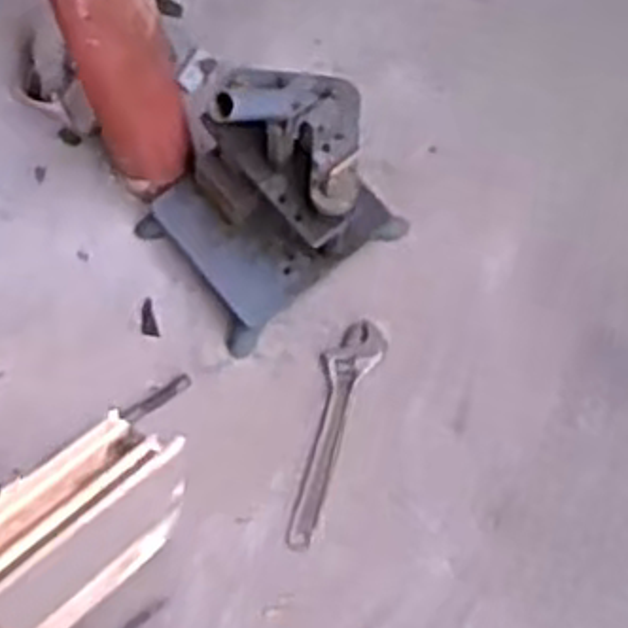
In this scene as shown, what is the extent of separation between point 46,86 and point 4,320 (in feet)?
1.10

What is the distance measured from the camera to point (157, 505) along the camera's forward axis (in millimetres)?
928

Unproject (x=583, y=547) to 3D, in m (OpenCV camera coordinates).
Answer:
(0.330, 0.285, 1.638)

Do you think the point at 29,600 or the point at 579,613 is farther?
the point at 579,613

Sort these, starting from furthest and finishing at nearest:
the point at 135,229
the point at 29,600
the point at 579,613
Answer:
the point at 135,229 > the point at 579,613 > the point at 29,600

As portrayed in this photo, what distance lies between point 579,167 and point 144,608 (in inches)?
32.25

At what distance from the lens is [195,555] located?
1647 mm

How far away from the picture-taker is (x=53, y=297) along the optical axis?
69.52 inches

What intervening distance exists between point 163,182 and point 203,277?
13.7 cm

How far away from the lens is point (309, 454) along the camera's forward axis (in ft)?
5.53

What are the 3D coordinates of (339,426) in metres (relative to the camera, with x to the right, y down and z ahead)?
(0.032, 0.144, 1.693)

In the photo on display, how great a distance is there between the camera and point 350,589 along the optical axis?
1.64 m

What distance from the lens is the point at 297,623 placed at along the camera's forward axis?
64.07 inches

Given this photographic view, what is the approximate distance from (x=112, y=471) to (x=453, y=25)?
1176 millimetres

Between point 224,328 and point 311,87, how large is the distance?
39.4 centimetres

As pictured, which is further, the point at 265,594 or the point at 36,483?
the point at 265,594

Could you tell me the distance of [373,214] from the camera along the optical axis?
1.77m

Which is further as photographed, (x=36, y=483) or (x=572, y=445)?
(x=572, y=445)

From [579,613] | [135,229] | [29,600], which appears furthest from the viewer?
[135,229]

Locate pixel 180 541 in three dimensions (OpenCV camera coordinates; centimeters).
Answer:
(-16.7, 28.3, 164.6)

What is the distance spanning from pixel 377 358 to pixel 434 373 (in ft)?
0.25

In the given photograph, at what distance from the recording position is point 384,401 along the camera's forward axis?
1702 mm

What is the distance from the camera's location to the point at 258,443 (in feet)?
5.55
